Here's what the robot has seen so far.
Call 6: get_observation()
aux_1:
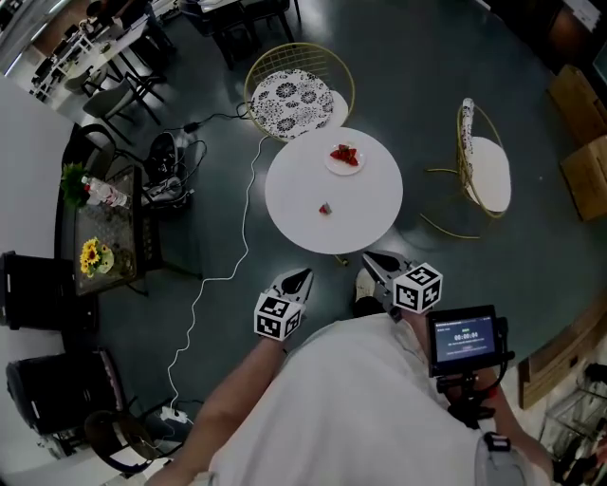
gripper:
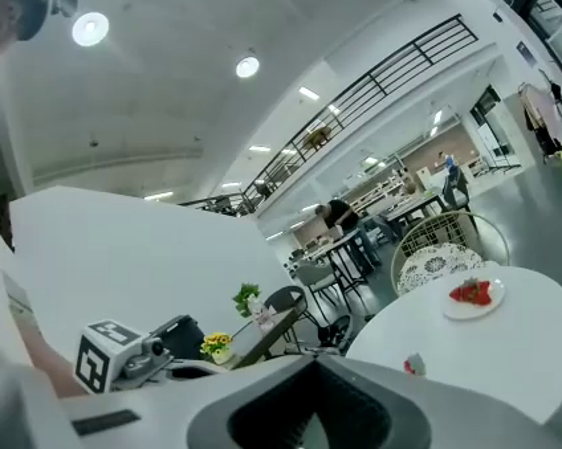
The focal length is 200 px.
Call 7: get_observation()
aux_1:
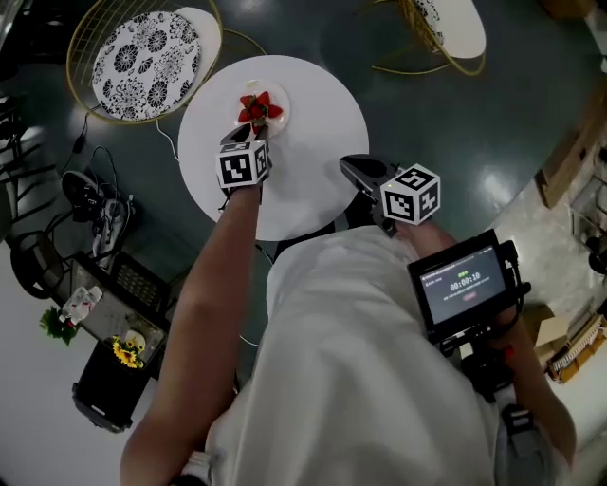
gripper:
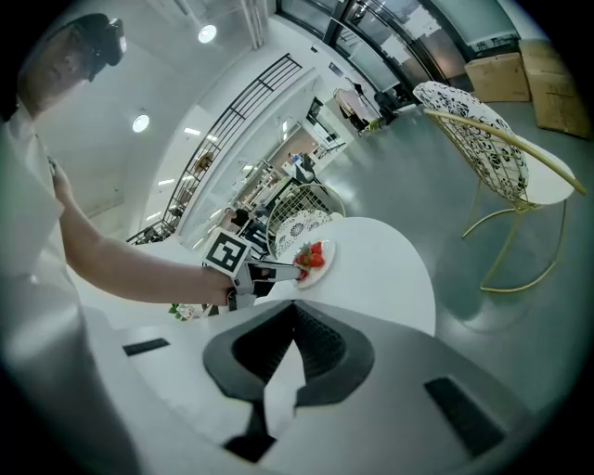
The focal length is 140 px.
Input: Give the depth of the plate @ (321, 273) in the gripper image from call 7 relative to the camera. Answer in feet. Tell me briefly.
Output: Looks like 0.9 feet.
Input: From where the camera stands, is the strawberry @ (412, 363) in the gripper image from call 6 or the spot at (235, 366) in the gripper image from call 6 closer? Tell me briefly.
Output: The nearer one is the strawberry @ (412, 363) in the gripper image from call 6.
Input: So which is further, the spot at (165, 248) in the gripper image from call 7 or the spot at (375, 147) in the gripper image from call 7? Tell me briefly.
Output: The spot at (165, 248) in the gripper image from call 7, by depth.
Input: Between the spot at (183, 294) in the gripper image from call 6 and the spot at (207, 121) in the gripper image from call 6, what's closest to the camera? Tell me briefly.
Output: It's the spot at (183, 294) in the gripper image from call 6.
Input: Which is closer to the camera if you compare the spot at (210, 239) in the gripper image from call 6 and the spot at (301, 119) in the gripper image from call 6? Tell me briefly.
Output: The nearer one is the spot at (210, 239) in the gripper image from call 6.
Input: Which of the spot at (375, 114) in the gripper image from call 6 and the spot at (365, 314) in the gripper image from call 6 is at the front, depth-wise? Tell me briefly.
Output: The spot at (365, 314) in the gripper image from call 6 is nearer the lens.
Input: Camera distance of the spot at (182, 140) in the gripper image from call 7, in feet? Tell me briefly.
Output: Around 11.2 feet.
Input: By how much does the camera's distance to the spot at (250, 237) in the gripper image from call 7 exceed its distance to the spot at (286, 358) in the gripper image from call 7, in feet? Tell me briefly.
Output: The spot at (250, 237) in the gripper image from call 7 sits 9.4 feet further back.
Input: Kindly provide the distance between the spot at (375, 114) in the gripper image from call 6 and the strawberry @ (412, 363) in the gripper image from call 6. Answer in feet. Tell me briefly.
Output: About 15.9 feet, straight-line.
